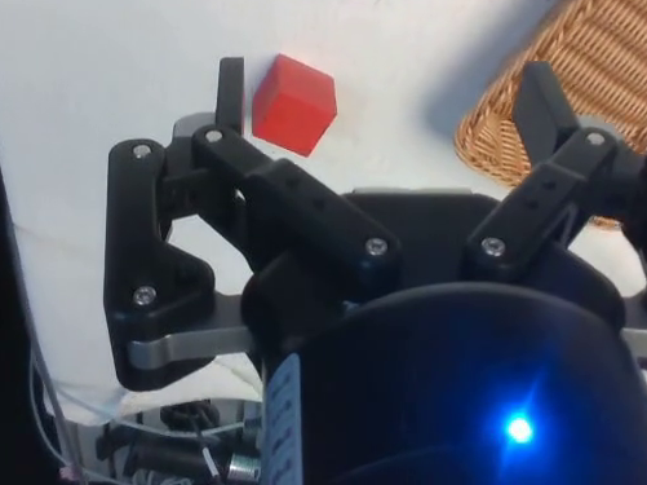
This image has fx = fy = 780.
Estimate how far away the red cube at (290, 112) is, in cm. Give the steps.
Real size ≈ 6.8 cm
Endpoints: (276, 145), (311, 67)
Size in pixels = √((311 − 276)² + (145 − 67)²) = 85 px
Depth = focal length × real size / size in pixels = 780 × 6.8 / 85 = 62.4 cm
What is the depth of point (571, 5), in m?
0.524
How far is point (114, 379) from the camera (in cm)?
89.3
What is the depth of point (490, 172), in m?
0.607
